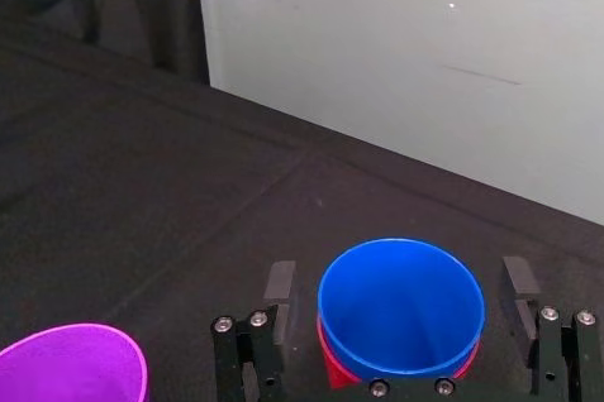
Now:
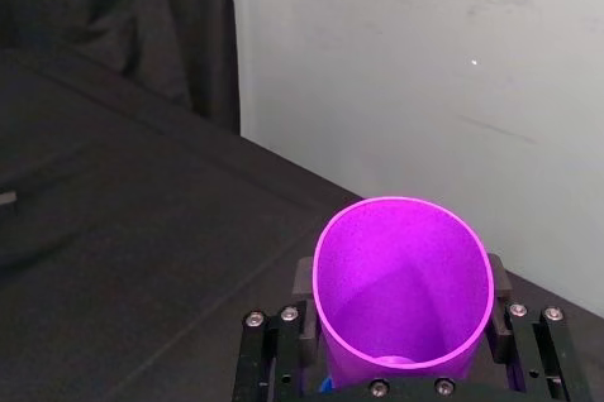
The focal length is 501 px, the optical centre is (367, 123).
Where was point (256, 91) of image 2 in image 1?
[225, 62]
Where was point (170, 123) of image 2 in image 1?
[134, 79]
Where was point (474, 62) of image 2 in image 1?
[452, 5]
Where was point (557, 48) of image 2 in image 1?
out of view
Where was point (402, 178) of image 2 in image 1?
[383, 138]
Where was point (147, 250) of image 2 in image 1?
[116, 197]
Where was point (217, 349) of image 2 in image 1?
[200, 286]
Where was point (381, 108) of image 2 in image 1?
[358, 65]
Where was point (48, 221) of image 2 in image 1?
[2, 177]
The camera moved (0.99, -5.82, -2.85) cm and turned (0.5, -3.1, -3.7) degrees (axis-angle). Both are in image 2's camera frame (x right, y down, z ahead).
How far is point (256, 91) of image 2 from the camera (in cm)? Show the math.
Same point in image 1: (225, 62)
Lens distortion: small
Corrected for the turn = (225, 62) rotated by (-0.5, 3.1, 3.7) degrees = (258, 59)
Shift in y = 59 - 91 = -32 px
Pixels from centre = 59 - 123 = -64 px
Depth = (focal length * move down - pixels from centre * move ahead) / shift = (501 * (-5.82) - (-64) * (-2.85)) / (-32) = (-2915.82 - 182.4) / (-32) = -3098.22 / (-32) = 96.8 cm
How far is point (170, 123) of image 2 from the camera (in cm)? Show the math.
Same point in image 1: (134, 79)
Lens distortion: small
Corrected for the turn = (134, 79) rotated by (-0.5, 3.1, 3.7) degrees = (169, 71)
Shift in y = 71 - 123 = -52 px
Pixels from centre = 71 - 123 = -52 px
Depth = (focal length * move down - pixels from centre * move ahead) / shift = (501 * (-5.82) - (-52) * (-2.85)) / (-52) = (-2915.82 - 148.2) / (-52) = -3064.02 / (-52) = 58.9 cm
